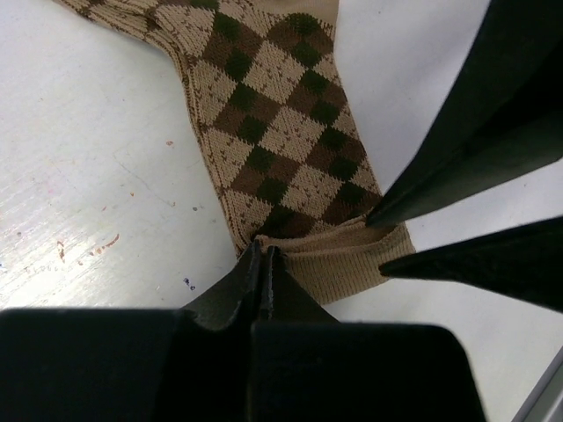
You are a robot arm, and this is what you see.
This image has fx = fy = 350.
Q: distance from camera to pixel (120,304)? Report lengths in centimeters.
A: Close to 14.1 cm.
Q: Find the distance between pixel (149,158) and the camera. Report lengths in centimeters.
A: The camera is 15.1 cm from pixel (149,158).
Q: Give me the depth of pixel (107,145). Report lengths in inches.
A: It's roughly 5.7 in from the lens.
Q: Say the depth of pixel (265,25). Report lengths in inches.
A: I'd estimate 6.2 in.
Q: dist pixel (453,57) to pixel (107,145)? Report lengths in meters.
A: It comes to 0.202 m.
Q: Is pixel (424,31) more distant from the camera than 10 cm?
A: yes
